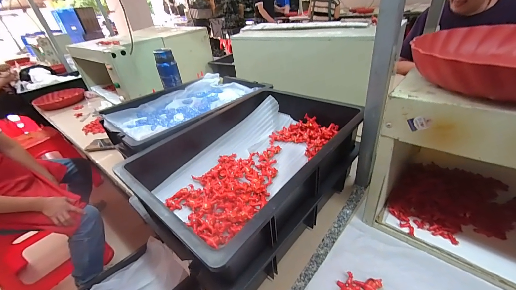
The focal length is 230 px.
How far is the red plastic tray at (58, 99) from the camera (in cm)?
135.2
